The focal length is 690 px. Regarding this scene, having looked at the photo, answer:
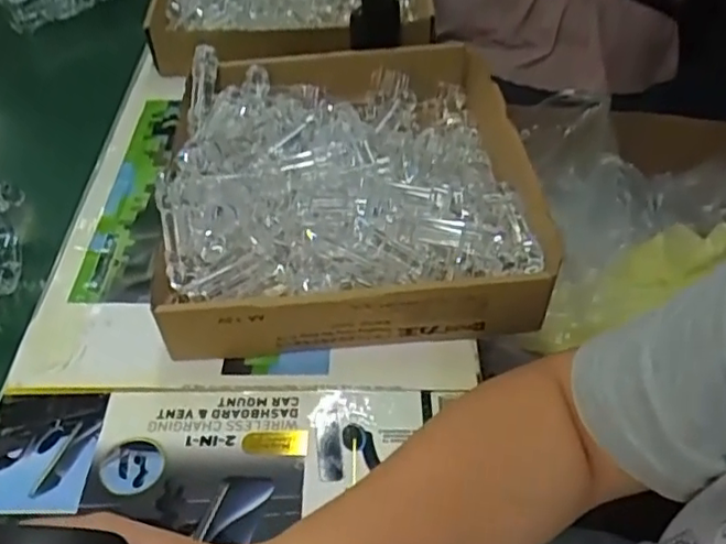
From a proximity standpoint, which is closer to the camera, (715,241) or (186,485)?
(186,485)

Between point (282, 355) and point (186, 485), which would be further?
point (282, 355)

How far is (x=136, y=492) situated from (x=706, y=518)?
319 millimetres

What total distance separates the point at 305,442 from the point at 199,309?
0.368 ft

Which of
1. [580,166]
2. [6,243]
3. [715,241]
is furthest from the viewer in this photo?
[580,166]

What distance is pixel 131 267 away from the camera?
1.844 feet

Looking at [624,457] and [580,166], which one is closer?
[624,457]

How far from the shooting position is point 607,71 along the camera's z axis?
0.94 m

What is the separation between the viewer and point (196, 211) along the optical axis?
1.640 feet

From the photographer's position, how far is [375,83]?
2.230ft

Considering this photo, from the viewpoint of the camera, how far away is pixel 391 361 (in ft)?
1.61

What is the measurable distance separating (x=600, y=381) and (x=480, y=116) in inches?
12.69

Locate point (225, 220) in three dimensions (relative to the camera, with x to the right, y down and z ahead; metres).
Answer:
(-0.100, -0.037, 0.497)

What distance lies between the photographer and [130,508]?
0.42 metres

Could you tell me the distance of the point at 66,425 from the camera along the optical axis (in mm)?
460

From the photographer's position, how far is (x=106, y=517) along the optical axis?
0.28 m

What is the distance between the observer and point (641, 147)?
0.78 meters

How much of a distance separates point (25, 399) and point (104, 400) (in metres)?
0.06

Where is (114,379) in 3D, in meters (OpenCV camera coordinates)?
(-0.179, 0.077, 0.486)

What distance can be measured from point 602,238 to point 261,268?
1.351ft

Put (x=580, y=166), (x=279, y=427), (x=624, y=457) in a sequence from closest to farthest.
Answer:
1. (x=624, y=457)
2. (x=279, y=427)
3. (x=580, y=166)

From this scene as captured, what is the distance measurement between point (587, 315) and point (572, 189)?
0.22 metres

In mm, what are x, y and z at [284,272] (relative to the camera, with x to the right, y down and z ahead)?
(-56, 1, 496)
